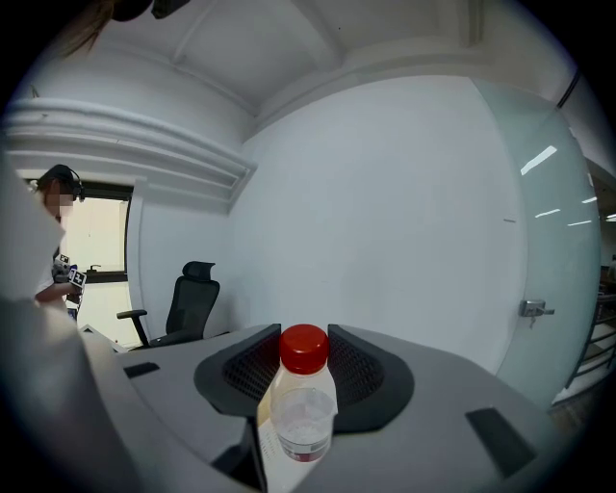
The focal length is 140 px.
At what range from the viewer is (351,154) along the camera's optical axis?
81.1 cm

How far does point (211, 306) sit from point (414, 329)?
1.33m

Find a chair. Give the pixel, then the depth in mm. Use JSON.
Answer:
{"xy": [192, 303], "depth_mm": 975}

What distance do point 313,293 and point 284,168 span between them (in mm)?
1008

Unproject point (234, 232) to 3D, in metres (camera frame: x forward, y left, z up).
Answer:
(1.513, 0.780, 0.207)

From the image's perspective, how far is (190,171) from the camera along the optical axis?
119.6 centimetres

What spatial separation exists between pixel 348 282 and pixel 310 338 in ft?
2.60

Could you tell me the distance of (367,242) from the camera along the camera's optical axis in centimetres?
77.9

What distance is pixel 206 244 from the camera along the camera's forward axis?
4.670 feet

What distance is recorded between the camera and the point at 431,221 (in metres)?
0.59

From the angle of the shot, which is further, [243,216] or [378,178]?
[243,216]

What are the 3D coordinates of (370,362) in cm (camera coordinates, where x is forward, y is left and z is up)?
(6.1, -3.3, -5.7)

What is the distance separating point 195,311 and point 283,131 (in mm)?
1733

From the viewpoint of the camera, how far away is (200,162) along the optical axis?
1.17 metres

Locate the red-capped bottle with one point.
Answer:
[303,410]

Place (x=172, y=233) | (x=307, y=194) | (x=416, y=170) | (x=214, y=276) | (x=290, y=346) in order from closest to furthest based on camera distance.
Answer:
1. (x=290, y=346)
2. (x=416, y=170)
3. (x=307, y=194)
4. (x=172, y=233)
5. (x=214, y=276)

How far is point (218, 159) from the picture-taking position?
1150mm

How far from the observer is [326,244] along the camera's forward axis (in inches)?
35.99

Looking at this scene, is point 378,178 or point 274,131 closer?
point 378,178
